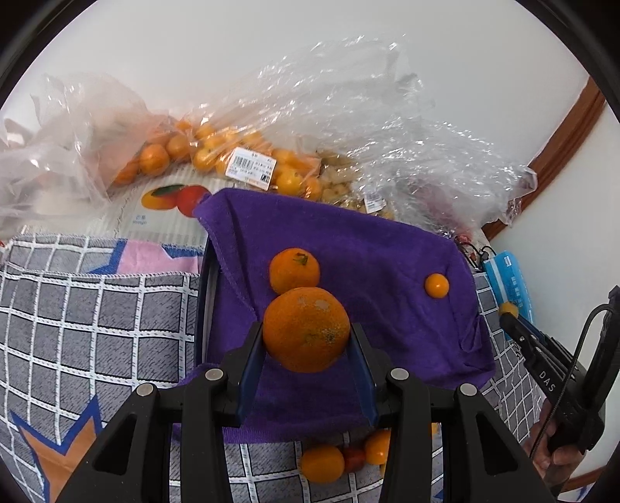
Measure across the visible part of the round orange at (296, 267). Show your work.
Real size ≈ 4.1 cm
Opposite edges: (269, 274), (318, 263)
Apparent size = sqrt((318 - 269)^2 + (274 - 263)^2) = 50 px
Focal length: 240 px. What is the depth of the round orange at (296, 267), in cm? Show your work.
Depth = focal length * real size / apparent size = 240 * 4.1 / 50 = 19.7 cm
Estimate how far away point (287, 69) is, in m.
0.180
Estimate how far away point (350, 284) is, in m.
0.239
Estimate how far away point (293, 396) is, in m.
0.166
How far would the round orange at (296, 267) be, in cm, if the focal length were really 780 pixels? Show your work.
Depth = focal length * real size / apparent size = 780 * 4.1 / 50 = 64.0 cm
